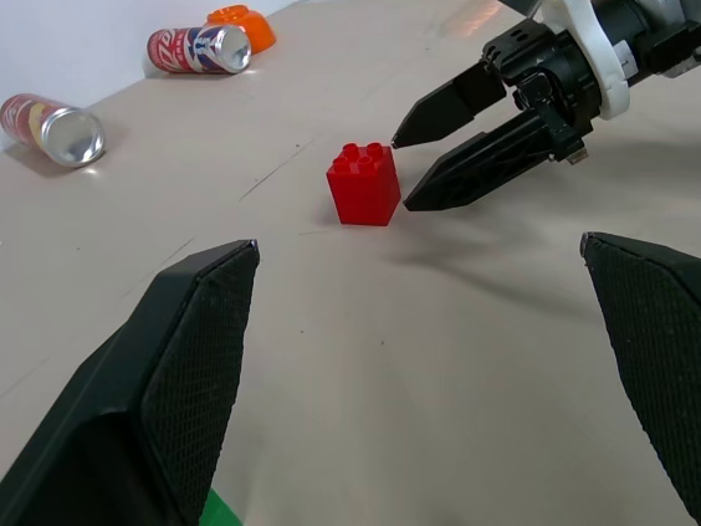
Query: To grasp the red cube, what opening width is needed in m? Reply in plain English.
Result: Maybe 0.042 metres.
